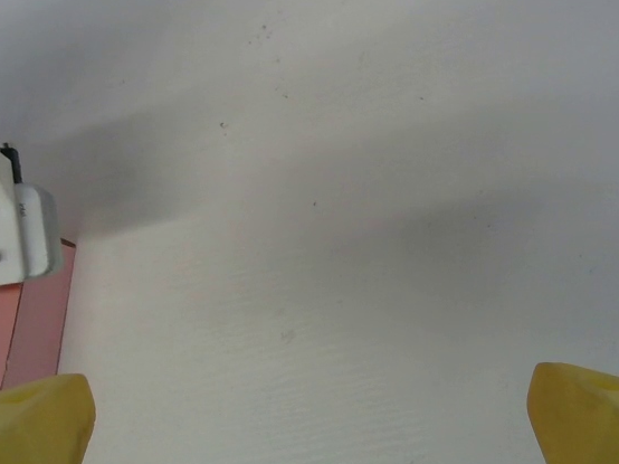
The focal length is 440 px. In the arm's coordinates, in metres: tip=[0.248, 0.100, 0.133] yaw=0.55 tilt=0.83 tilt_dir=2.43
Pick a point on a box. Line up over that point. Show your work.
Box: at (8, 338)
Going straight down, the gripper lands at: (386, 375)
Offset right in the picture ≈ -0.166 m
Offset up in the picture ≈ 0.017 m
Picture right, in the arm's axes = (cos(yaw), sin(yaw)) = (cos(0.55), sin(0.55)) = (0.853, 0.523)
Picture up, in the arm's axes = (-sin(yaw), cos(yaw)) = (-0.523, 0.853)
Move = offset right × picture right + offset up × picture up = -0.166 × (0.853, 0.523) + 0.017 × (-0.523, 0.853) = (-0.150, -0.072) m
Goal = tip + move = (0.248, 0.100) + (-0.150, -0.072) = (0.098, 0.028) m
Distance to move = √((-0.150)² + (-0.072)²) = 0.166 m
Lined up to begin with (within 0.02 m)? 0.166 ≥ 0.02, so no
